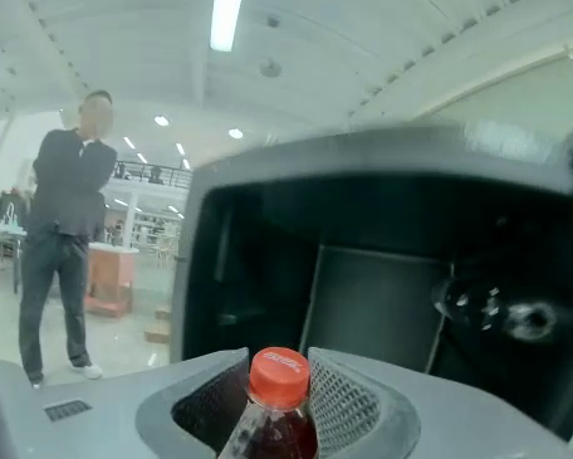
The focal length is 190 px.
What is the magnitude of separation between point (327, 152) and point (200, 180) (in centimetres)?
14.8

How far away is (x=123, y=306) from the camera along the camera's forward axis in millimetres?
1611

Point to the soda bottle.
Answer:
(267, 443)

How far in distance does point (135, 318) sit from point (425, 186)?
249.7 centimetres

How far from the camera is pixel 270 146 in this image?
0.523 feet

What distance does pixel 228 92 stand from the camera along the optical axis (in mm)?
2154

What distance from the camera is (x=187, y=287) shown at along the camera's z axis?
18.8 centimetres

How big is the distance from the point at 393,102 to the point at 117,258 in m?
3.228

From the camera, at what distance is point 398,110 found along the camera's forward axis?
1.694m

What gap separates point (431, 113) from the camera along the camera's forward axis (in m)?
1.485

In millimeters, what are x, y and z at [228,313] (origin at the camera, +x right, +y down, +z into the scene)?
(-77, 110, 225)

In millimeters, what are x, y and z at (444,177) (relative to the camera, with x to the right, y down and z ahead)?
(91, -33, 93)

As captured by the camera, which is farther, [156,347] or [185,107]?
[185,107]

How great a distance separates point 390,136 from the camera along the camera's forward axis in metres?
0.109

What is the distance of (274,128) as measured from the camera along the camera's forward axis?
2.450m

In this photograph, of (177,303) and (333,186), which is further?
(177,303)

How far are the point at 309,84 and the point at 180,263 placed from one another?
96.86 inches

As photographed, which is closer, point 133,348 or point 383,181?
point 383,181
